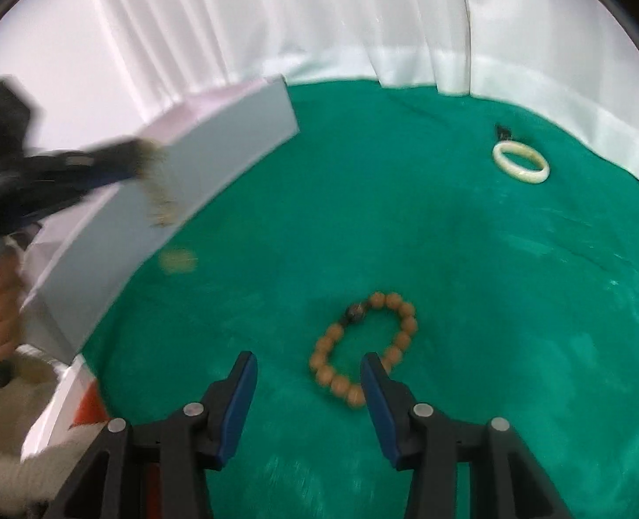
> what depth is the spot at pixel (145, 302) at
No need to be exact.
The camera is 24 centimetres from the spot at pixel (145, 302).
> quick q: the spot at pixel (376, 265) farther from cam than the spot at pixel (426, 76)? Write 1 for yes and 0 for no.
0
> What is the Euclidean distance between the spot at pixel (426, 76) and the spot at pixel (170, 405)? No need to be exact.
It's about 65 centimetres.
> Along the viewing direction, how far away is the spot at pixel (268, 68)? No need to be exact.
The spot at pixel (268, 68) sits about 58 centimetres away.
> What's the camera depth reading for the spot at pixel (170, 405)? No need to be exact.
Looks like 17 centimetres.
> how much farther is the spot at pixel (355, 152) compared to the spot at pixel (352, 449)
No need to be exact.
Estimated 19 centimetres.
